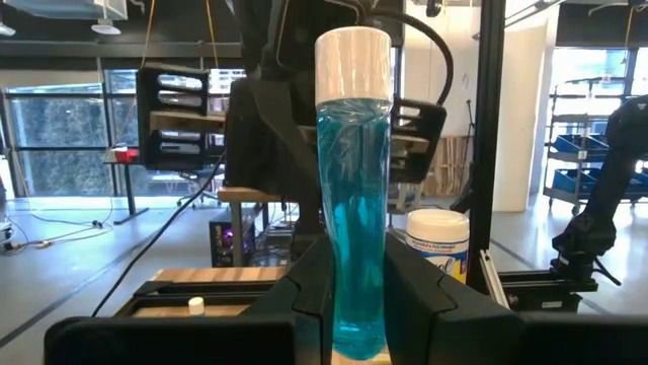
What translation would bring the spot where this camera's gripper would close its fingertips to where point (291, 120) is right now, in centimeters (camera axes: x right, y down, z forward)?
(-2.7, -5.1, 5.0)

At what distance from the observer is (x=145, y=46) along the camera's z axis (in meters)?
4.45

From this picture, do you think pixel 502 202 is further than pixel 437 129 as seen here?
Yes

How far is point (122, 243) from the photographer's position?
3460 mm

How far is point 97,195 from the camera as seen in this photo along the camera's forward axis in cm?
471.5

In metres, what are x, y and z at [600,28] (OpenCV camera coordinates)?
(3.657, -2.082, 4.315)

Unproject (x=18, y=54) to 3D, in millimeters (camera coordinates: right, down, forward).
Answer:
(-4157, -1774, 4394)

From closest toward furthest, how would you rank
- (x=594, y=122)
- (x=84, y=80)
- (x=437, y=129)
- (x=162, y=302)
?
1. (x=437, y=129)
2. (x=162, y=302)
3. (x=594, y=122)
4. (x=84, y=80)

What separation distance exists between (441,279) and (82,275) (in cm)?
345.1

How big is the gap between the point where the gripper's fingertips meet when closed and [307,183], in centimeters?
3.6

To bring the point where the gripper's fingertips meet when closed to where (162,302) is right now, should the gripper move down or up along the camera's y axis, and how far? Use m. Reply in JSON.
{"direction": "down", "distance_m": 0.228}

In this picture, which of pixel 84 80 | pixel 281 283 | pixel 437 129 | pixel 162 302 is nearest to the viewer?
pixel 281 283

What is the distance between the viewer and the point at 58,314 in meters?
2.17

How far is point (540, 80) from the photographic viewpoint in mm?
4111

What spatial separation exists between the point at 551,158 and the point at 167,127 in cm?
518.2

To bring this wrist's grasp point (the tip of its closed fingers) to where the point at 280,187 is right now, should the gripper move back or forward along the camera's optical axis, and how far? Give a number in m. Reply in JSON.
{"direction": "forward", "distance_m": 0.045}

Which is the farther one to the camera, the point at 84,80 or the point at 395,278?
the point at 84,80

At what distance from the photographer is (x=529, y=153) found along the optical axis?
4.26 metres

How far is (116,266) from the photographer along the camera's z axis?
9.519ft

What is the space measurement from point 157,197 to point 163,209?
0.22 m

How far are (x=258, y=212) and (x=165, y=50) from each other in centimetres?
307.3

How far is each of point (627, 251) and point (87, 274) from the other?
491.7 cm

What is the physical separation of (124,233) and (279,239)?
2.14 metres

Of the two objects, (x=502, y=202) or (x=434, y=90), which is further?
(x=434, y=90)

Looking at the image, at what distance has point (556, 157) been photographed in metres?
4.27

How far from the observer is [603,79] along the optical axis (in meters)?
4.36

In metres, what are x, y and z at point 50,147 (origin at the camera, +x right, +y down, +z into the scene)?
(-3.929, -0.541, 4.612)
